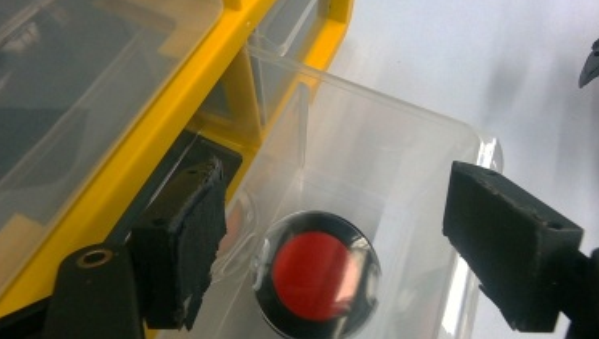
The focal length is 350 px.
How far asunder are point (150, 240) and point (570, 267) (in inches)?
3.08

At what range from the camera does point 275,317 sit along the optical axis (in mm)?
159

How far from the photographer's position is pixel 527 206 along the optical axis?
7.1 cm

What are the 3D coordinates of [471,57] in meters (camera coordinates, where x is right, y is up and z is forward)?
(0.142, 0.093, 0.283)

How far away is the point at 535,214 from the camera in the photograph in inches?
2.66

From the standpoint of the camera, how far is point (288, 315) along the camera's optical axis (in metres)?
0.16

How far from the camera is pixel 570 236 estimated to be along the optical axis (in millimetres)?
63

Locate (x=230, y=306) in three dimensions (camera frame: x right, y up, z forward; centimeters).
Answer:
(-3.8, -7.5, 19.3)

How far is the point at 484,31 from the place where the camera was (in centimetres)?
29.6

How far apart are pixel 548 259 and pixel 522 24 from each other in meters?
0.31

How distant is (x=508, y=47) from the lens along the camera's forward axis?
0.29 metres

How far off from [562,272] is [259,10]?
0.12 metres

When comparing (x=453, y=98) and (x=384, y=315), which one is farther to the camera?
(x=453, y=98)

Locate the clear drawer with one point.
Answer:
(413, 169)

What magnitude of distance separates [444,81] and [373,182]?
109 millimetres

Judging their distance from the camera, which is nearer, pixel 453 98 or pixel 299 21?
pixel 299 21

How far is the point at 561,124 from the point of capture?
0.25 meters

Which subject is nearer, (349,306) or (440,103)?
(349,306)
